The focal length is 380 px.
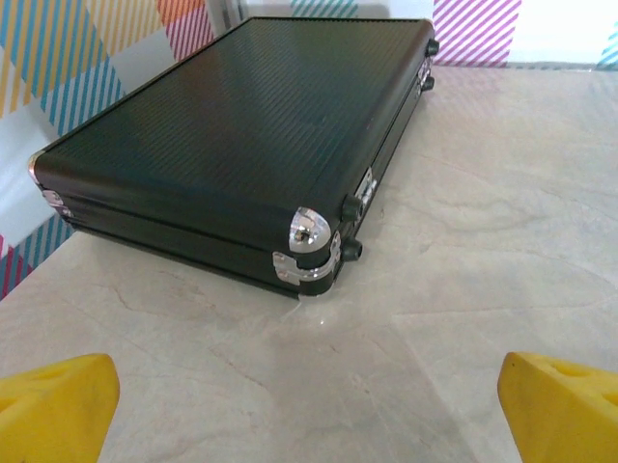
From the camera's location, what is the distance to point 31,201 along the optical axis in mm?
315

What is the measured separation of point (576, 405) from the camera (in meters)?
0.07

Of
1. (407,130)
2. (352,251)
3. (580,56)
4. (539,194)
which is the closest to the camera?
(352,251)

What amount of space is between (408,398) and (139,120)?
0.24 m

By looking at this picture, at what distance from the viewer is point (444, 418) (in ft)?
0.55

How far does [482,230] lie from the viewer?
243mm

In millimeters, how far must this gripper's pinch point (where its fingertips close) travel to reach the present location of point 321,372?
101

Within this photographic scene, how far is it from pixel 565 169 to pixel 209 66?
11.50 inches

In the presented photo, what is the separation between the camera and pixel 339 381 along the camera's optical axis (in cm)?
18.4

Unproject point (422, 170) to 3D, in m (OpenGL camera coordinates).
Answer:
(0.093, 0.049, -0.295)

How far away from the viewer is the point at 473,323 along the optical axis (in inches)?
7.75

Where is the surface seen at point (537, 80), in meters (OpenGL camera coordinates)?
(0.236, 0.154, -0.379)

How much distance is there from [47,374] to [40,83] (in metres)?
0.31

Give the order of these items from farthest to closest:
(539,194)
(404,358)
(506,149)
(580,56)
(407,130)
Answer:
(580,56), (407,130), (506,149), (539,194), (404,358)

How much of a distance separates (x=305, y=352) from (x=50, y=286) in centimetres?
18.2

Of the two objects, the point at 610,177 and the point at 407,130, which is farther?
the point at 407,130

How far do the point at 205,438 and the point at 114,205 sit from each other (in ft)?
0.45

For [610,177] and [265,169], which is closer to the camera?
[265,169]

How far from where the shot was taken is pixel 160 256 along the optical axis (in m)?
0.24

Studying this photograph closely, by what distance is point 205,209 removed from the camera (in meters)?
0.19

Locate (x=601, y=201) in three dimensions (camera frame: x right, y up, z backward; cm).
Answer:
(19.8, 2.1, -24.9)

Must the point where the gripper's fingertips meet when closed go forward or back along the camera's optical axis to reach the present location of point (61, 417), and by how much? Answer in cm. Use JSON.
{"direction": "back", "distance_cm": 1.8}

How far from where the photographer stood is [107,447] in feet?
0.57

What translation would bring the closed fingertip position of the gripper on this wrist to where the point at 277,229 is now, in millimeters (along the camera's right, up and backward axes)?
(-13, 37, -84)

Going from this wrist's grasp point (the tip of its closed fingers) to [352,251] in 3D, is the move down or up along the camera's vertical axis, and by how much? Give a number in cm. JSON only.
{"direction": "up", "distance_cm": 2.5}

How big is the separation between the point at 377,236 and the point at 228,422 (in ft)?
0.46
